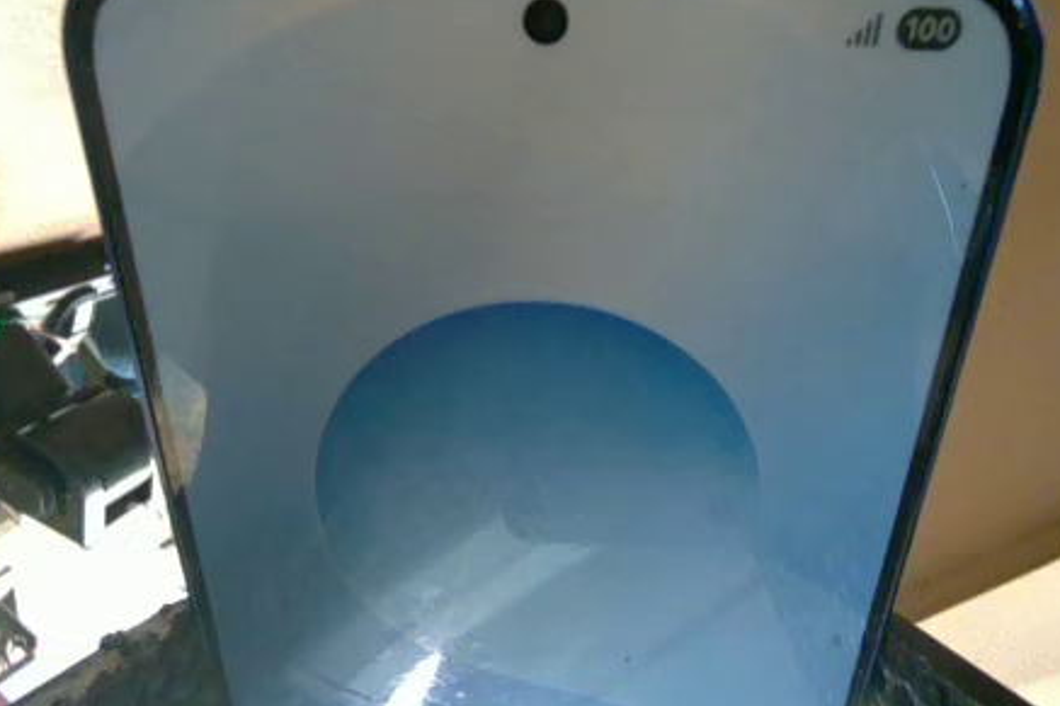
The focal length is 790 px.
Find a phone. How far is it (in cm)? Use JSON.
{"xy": [554, 197], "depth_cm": 6.5}
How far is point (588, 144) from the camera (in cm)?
6.3
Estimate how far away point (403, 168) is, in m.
0.064
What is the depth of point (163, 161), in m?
0.065
